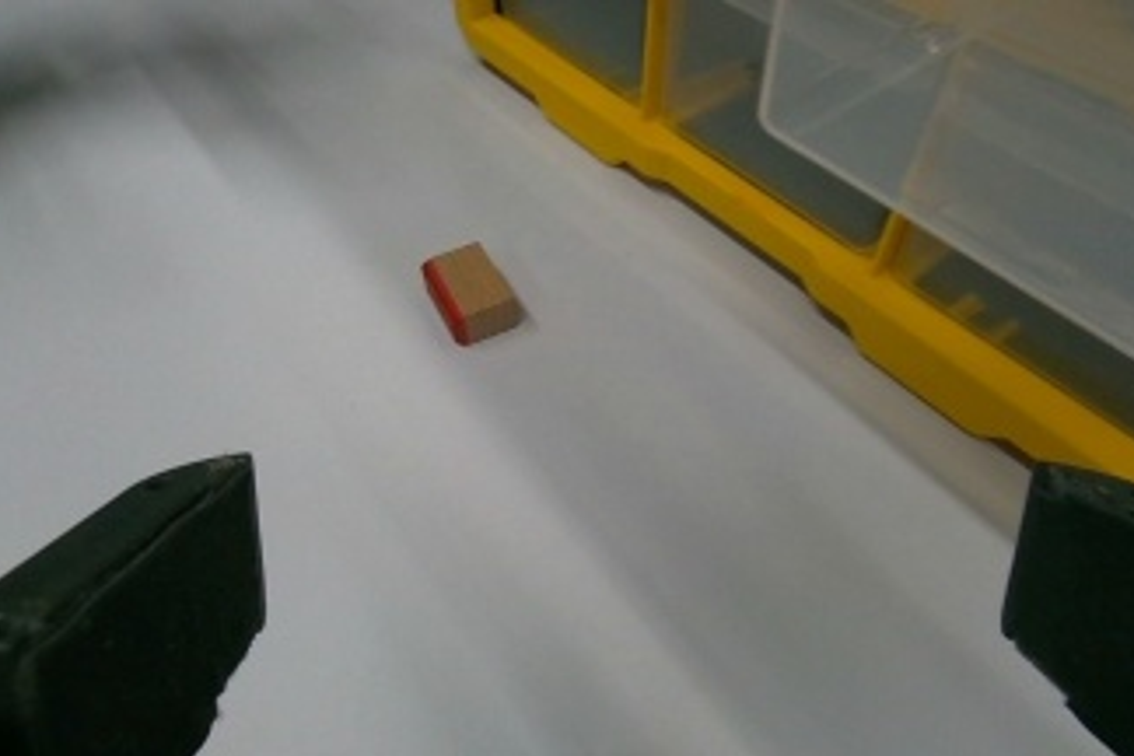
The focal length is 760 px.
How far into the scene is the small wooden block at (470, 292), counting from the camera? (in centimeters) 27.9 cm.
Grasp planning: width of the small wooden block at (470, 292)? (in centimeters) 2.6 cm.
